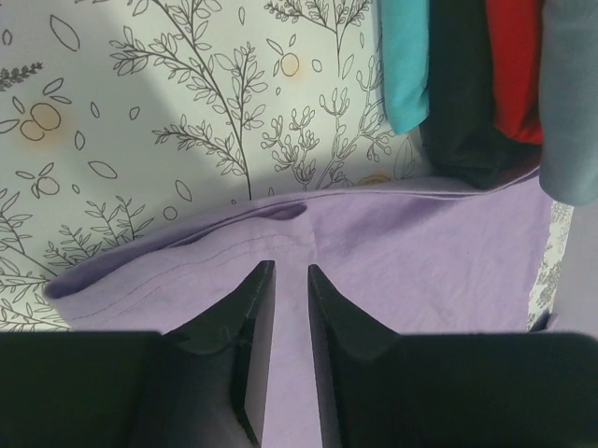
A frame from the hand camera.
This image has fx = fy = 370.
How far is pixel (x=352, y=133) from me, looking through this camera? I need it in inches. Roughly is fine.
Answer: approximately 7 inches
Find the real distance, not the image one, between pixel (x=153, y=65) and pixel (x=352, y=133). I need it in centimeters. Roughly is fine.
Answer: approximately 10 centimeters
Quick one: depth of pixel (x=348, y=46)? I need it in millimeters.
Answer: approximately 166 millimeters
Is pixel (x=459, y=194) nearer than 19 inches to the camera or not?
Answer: yes
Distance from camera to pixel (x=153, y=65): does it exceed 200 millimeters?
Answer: no
